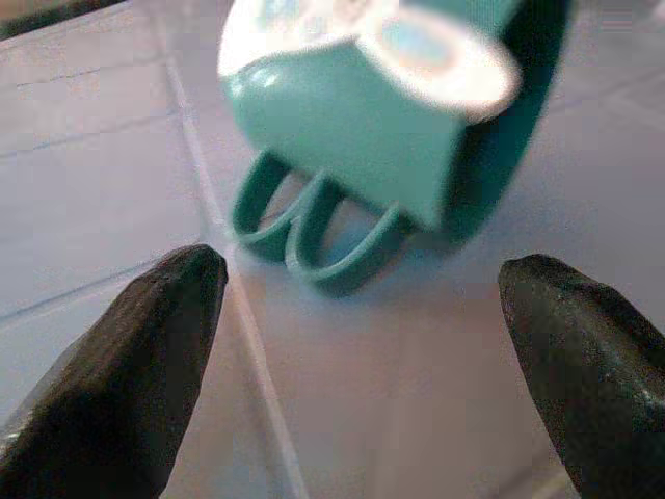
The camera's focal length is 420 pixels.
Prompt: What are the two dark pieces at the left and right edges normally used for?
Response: They look like gripper fingers, used for grasping and holding things.

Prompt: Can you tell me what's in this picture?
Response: A blurry teal object with white and light blue patches and two rounded loops is seen above a pale tiled surface, with a dark gripper finger on either side.

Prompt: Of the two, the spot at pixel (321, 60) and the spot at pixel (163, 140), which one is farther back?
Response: The spot at pixel (163, 140)

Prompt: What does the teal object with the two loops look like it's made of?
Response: Smooth, shiny plastic

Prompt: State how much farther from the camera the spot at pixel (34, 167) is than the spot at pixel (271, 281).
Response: 5.4 cm

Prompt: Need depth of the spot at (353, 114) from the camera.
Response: 10.9 cm

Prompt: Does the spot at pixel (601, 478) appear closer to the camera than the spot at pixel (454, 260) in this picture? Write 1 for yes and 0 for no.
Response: 1

